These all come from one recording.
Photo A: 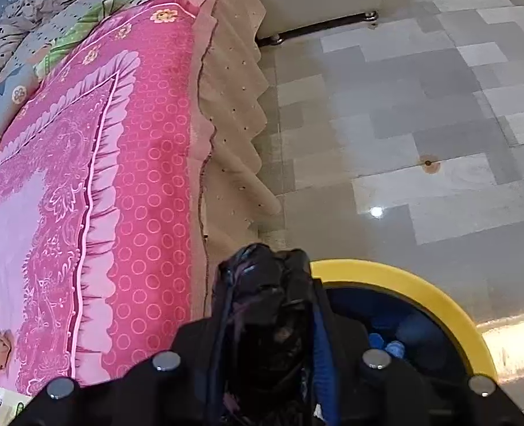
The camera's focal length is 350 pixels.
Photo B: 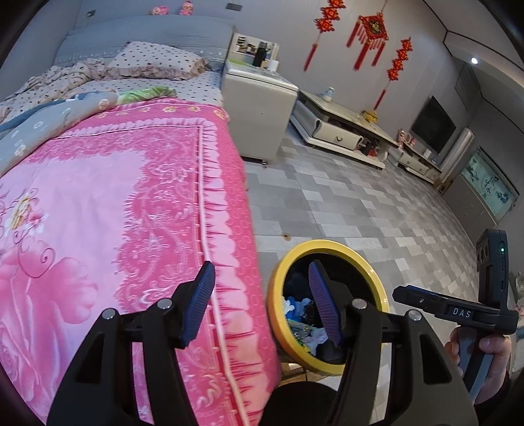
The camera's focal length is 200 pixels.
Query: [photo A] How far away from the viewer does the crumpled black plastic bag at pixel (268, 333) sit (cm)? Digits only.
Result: 9.9
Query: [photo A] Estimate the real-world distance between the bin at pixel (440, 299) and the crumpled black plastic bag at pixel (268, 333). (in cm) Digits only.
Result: 20.3
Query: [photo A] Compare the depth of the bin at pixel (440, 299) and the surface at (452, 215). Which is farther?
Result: surface at (452, 215)
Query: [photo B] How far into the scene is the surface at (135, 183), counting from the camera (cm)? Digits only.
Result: 30.3
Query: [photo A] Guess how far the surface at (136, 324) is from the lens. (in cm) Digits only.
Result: 30.1
